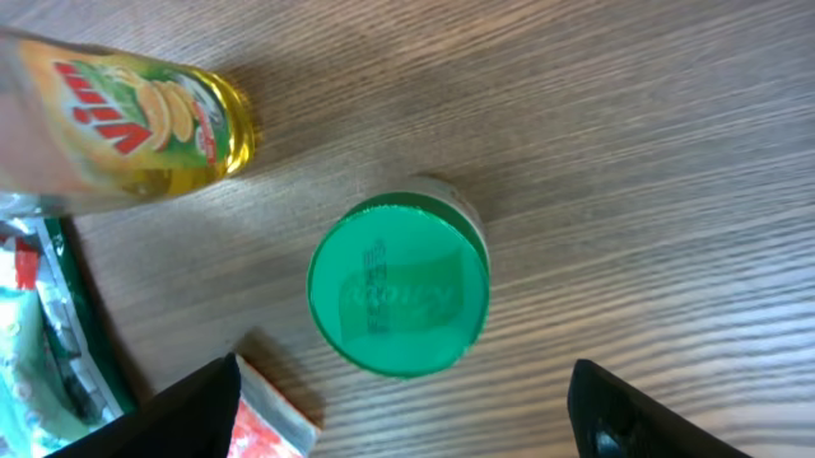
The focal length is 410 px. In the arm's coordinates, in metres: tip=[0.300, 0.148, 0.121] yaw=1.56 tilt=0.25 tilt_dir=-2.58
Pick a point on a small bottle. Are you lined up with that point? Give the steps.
Small bottle: pixel (125, 126)
Where the gripper would land: (423, 297)
Gap right in the picture: about -0.105 m
Gap up in the picture: about 0.058 m
Picture right, in the arm's axes = (cos(yaw), sin(yaw)) = (cos(1.56), sin(1.56)) = (0.011, 1.000)
Picture up, in the arm's axes = (-sin(yaw), cos(yaw)) = (-1.000, 0.011)
Move = gap right * picture right + gap up * picture up = -0.105 * (0.011, 1.000) + 0.058 * (-1.000, 0.011) = (-0.059, -0.104) m
Goal = tip + move = (0.300, 0.148) + (-0.059, -0.104) = (0.241, 0.044) m
Length of the move = sqrt((-0.059)^2 + (-0.104)^2) = 0.120 m
Lined up (within 0.02 m)? 0.120 >= 0.02, so no
